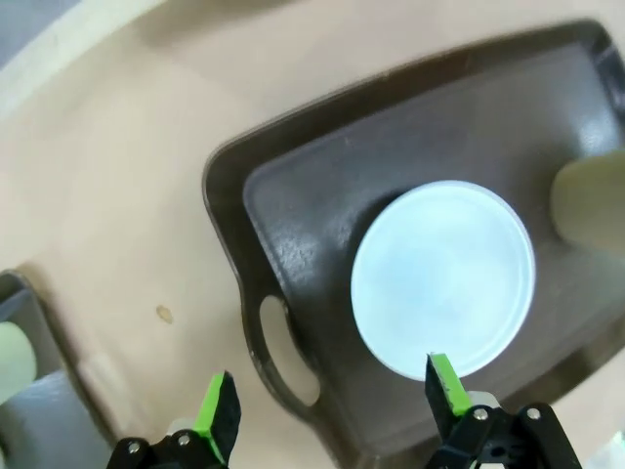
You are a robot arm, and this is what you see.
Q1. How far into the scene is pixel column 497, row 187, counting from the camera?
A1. approximately 24.8 centimetres

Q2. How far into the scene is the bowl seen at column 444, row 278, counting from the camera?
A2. approximately 20.9 centimetres

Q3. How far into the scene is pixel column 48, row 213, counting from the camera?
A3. approximately 22.1 centimetres

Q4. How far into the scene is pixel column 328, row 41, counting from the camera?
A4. approximately 23.0 centimetres

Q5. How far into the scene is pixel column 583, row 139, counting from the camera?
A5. approximately 25.2 centimetres

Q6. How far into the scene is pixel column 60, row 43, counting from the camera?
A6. approximately 20.8 centimetres

